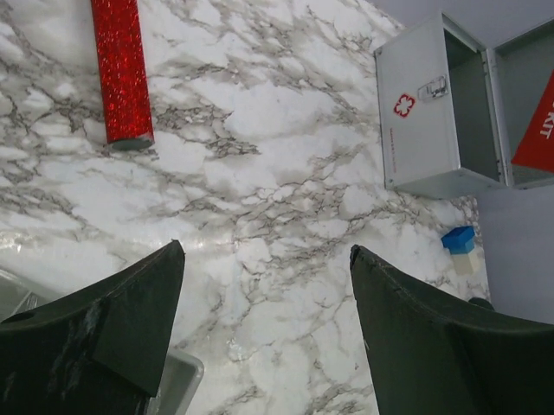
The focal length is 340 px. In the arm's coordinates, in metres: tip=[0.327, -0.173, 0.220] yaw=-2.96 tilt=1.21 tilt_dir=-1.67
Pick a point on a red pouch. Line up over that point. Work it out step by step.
Red pouch: pixel (535, 150)
Where the gripper would land: (141, 275)
Offset right in the image ~ 0.352 m
Offset up in the image ~ 0.139 m
Image right, in the arm's axes = (cos(yaw), sin(yaw)) = (cos(-2.96), sin(-2.96)) = (-0.984, -0.181)
Image up, in the arm's axes = (-sin(yaw), cos(yaw)) = (0.181, -0.984)
Move = offset right * image right + offset up * image up = 0.352 * (-0.984, -0.181) + 0.139 * (0.181, -0.984) = (-0.321, -0.200) m
Target = tip + move = (0.327, -0.173) + (-0.321, -0.200) = (0.006, -0.373) m
Length of the move = sqrt((-0.321)**2 + (-0.200)**2) = 0.378 m
Lined up to begin with (within 0.02 m)? 0.378 >= 0.02, so no
